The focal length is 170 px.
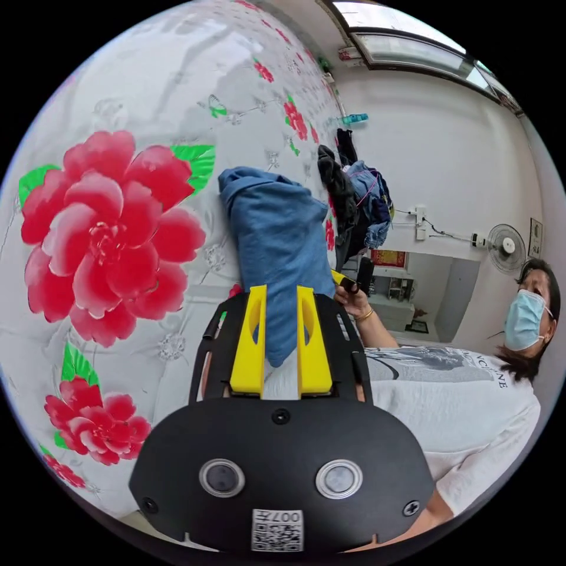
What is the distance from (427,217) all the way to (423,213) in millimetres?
59

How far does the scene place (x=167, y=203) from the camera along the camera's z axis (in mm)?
138

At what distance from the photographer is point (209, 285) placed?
0.201 m

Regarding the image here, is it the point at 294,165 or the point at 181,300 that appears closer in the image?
the point at 181,300

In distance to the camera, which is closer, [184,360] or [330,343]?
[330,343]

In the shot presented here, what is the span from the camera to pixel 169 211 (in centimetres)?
14.3

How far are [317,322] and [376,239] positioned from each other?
1.128 meters

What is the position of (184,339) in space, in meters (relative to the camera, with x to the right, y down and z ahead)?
(-0.122, 0.062, 0.175)

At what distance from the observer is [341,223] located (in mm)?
734

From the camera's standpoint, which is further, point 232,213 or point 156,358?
point 232,213

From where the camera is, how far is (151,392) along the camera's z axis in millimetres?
131

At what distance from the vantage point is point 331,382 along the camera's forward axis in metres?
0.063

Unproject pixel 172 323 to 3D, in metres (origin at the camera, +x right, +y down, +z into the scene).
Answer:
(-0.128, 0.039, 0.161)

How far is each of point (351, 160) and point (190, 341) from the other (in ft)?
4.079

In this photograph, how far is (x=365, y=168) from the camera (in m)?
0.812

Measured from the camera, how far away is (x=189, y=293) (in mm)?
178

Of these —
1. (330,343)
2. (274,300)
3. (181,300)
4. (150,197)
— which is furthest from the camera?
(274,300)

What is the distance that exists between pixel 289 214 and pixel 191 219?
131mm

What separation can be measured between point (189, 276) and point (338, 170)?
0.676 m

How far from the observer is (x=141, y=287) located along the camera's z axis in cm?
12.8

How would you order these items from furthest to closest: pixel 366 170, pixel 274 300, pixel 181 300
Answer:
pixel 366 170
pixel 274 300
pixel 181 300

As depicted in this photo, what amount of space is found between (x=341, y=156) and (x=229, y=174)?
1.024 m

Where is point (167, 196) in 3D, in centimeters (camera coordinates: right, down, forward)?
(-12.7, -10.1, 13.6)
